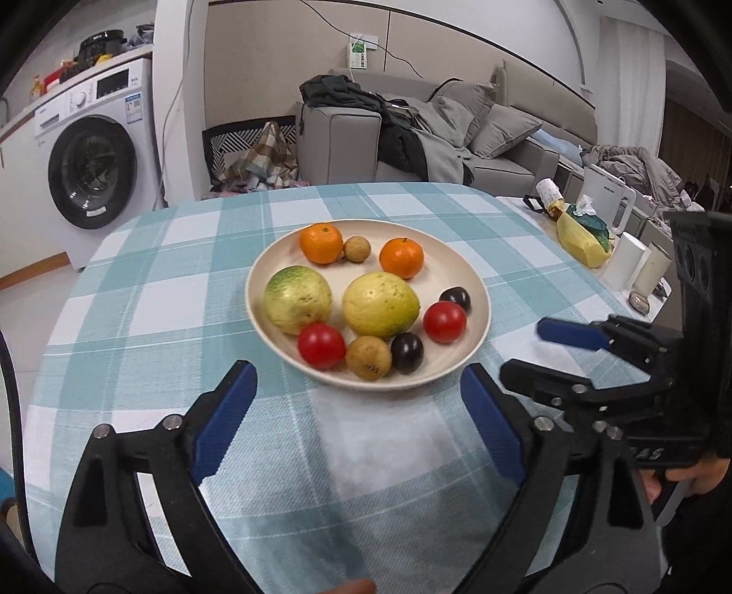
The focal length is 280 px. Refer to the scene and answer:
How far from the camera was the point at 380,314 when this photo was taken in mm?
172

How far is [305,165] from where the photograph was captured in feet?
3.990

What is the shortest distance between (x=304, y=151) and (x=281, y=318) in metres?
1.207

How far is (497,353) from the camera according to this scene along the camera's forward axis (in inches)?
8.04

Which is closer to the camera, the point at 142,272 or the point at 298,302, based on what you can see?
the point at 298,302

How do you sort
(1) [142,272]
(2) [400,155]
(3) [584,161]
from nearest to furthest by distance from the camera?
(1) [142,272] < (2) [400,155] < (3) [584,161]

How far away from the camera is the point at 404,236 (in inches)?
11.41

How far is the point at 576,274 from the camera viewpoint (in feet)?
1.015

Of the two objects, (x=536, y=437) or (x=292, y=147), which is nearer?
(x=536, y=437)

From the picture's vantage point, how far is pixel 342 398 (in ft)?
0.554

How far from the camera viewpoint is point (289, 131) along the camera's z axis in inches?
53.32

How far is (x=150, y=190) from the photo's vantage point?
83.1cm

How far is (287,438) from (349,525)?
0.063m

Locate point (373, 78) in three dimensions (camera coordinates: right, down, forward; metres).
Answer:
(0.085, -1.138, 1.234)

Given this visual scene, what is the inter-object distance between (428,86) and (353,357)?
1747 millimetres

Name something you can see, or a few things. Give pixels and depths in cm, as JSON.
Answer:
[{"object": "brown fruit", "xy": [368, 363], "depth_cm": 16.2}, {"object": "yellow bag", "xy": [579, 238], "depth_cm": 48.9}, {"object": "cream plate", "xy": [478, 293], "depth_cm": 22.5}]

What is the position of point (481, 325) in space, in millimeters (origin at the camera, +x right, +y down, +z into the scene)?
(93, 29, 196)

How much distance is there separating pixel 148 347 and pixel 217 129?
1.438m
